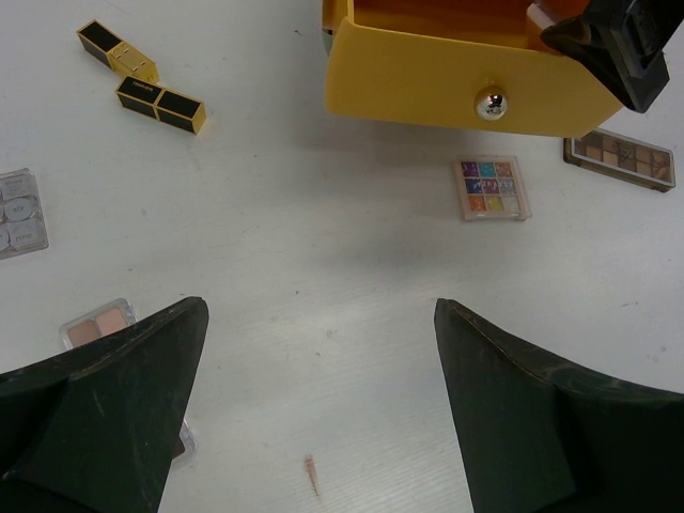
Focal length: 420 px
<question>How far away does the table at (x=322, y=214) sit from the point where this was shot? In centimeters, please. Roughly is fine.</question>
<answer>39 centimeters.</answer>
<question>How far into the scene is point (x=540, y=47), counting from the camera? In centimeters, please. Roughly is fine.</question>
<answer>27 centimeters.</answer>
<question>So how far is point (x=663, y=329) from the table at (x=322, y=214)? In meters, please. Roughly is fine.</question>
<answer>0.36 meters.</answer>
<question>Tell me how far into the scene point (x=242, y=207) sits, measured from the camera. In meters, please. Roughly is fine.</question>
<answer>0.38 meters.</answer>
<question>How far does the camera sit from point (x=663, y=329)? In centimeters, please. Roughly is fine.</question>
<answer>41 centimeters.</answer>
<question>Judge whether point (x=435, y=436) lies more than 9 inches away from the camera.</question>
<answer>Yes.</answer>
